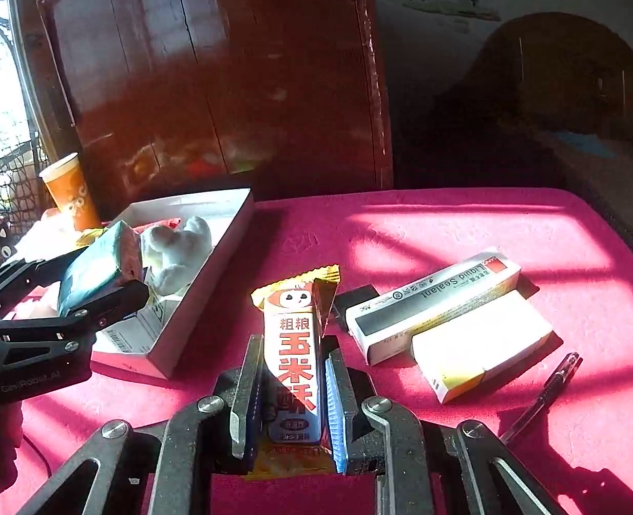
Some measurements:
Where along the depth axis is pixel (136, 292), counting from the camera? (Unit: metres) Estimated at 0.162 m.
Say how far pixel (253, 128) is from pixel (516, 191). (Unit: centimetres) About 41.9 cm.
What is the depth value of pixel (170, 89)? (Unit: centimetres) It's about 40.1 cm away.
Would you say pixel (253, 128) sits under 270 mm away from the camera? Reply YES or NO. NO
